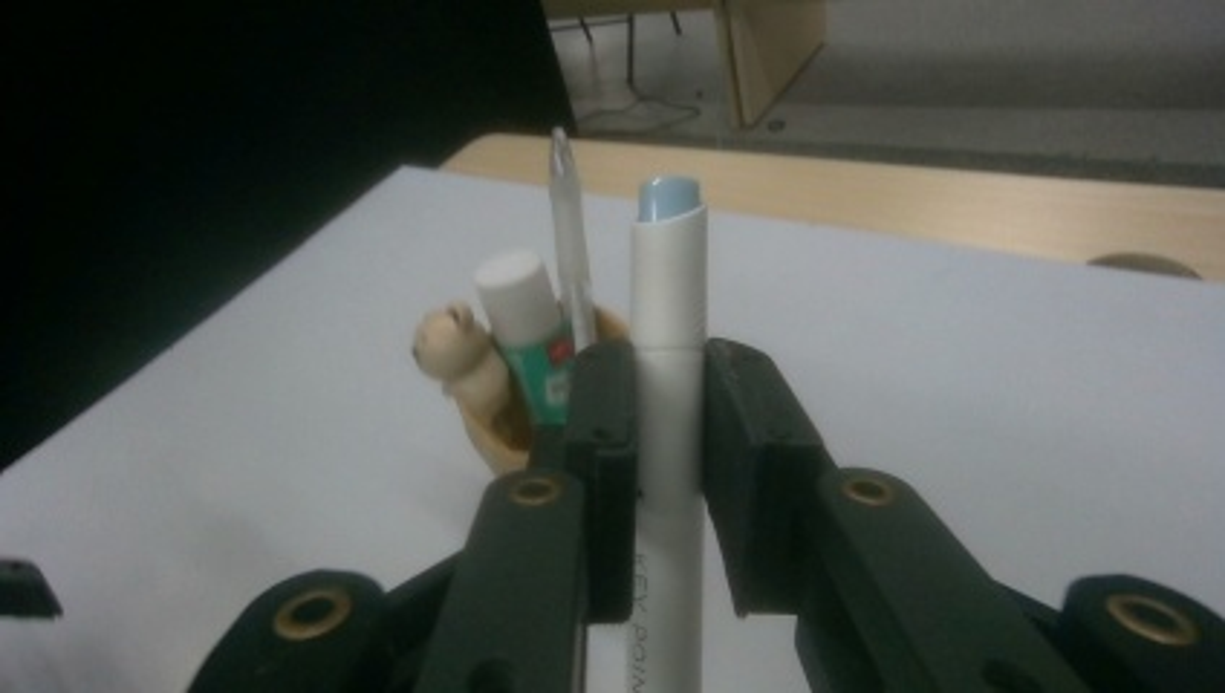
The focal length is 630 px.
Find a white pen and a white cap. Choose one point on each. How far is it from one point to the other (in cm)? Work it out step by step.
White pen: at (564, 177), depth ≈ 22.2 cm
White cap: at (512, 278), depth ≈ 21.3 cm
Offset across the image ≈ 4.0 cm
Depth offset = 22.2 − 21.3 = 0.9 cm
Distance = √(offset across the image² + depth offset²) = √(4.0² + 0.9²) = 4.1 cm
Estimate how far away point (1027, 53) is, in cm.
173.7
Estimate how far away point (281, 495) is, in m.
0.325
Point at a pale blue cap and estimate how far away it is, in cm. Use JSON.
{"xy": [668, 197], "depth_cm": 8.3}
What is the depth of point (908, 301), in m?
0.304
